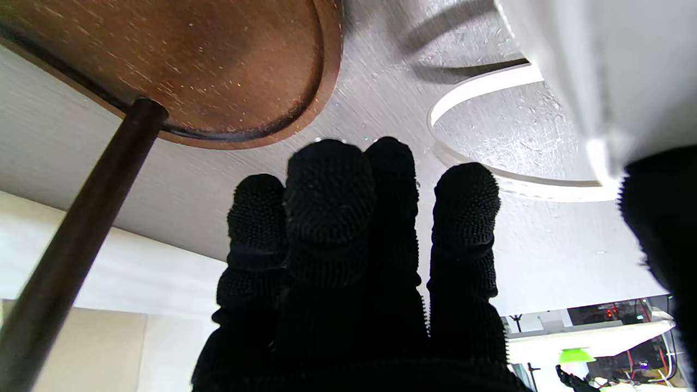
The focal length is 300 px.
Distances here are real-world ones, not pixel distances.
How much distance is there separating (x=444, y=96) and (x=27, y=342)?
18.0 cm

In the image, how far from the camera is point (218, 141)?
0.531 feet

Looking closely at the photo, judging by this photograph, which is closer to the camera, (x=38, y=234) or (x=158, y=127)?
(x=158, y=127)

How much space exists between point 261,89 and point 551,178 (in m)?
0.198

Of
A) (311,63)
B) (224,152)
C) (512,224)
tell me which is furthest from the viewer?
(512,224)

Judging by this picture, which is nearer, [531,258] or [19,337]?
[19,337]

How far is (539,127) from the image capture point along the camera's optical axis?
0.168 m

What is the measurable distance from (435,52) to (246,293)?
122 millimetres

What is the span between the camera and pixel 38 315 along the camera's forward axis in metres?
0.089

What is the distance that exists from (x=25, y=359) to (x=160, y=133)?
109mm

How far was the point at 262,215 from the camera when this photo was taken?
0.094m

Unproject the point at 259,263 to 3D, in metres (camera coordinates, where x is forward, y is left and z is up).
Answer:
(0.098, 0.031, -0.023)

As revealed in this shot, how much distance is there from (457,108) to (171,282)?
0.993 feet

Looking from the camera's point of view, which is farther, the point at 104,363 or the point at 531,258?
the point at 531,258

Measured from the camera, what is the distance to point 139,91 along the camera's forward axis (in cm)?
13.6

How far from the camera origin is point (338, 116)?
15.9 cm

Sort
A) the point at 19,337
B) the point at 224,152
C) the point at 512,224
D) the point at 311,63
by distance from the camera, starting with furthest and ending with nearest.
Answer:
the point at 512,224 > the point at 224,152 > the point at 311,63 > the point at 19,337

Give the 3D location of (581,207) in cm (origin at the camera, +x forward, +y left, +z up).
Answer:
(24.2, -18.5, -1.2)

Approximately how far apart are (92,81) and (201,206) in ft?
0.396

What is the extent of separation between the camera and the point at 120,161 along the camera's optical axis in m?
0.120

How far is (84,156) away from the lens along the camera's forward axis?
7.17 inches

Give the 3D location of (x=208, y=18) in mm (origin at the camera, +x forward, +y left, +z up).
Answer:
(109, 54, 64)

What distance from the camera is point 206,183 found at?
0.209 m
